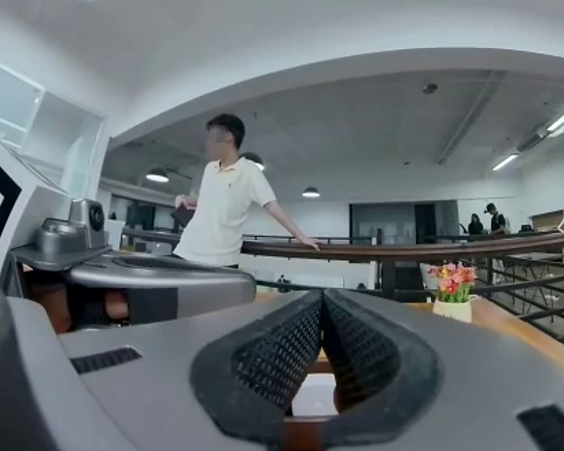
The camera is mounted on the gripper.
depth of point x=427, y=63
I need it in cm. Maybe 93.2 centimetres.
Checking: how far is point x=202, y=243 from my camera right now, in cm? Estimated at 133.9 centimetres.
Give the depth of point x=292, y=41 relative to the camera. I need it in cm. About 129.5 centimetres from the camera.
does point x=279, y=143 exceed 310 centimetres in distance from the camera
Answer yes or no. Yes.
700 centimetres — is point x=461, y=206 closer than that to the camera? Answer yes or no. Yes.
